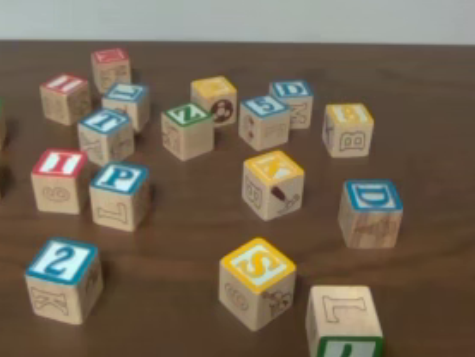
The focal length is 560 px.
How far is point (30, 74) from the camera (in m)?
0.545
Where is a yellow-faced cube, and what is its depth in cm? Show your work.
Pixel: (273, 174)
Opposite edges: (272, 151), (272, 217)
Span in the image = 217 - 151 = 66 px
True span ≈ 4.2 cm
Depth = focal length * true span / span in the image = 560 * 4.2 / 66 = 35.6 cm
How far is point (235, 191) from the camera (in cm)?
38.7
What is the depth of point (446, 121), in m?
0.466
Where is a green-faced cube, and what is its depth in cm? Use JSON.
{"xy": [342, 318], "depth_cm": 25.8}
